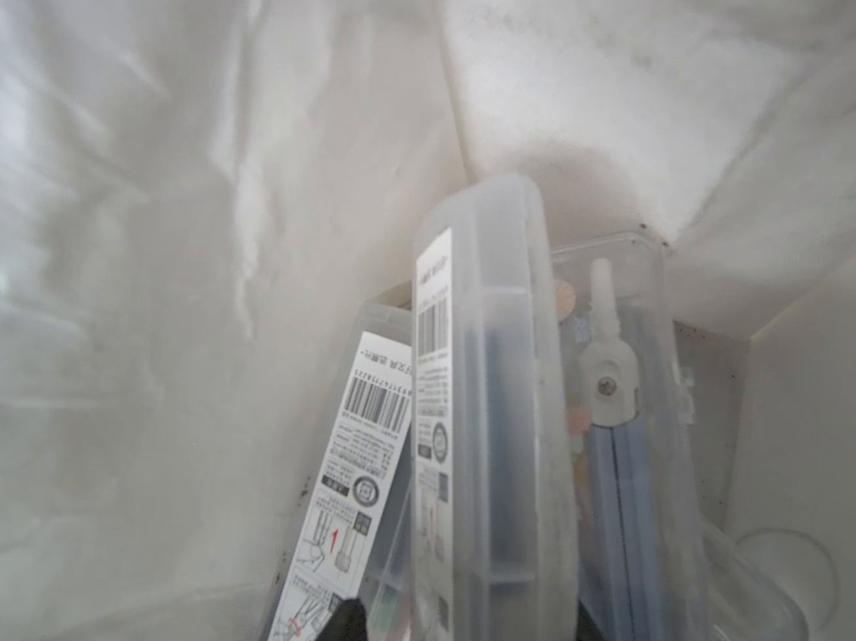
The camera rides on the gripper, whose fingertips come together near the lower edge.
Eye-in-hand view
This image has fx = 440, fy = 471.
Prompt: Euclidean distance, fingertips → the labelled case @ [350, 470] in centimetres?
Response: 4.5 cm.

Prompt: Does the blue-legged compass case @ [624, 437] sit on the left-hand side of the gripper in this picture?
Response: No.

Prompt: How far is the blue-legged compass case @ [624, 437] beyond where the jaws currently end, along the gripper axis in centimetres?
Response: 1.9 cm.

Prompt: Operator here: in the gripper camera, should I jog up or down to aim at the blue-legged compass case @ [624, 437]?
Response: Up.

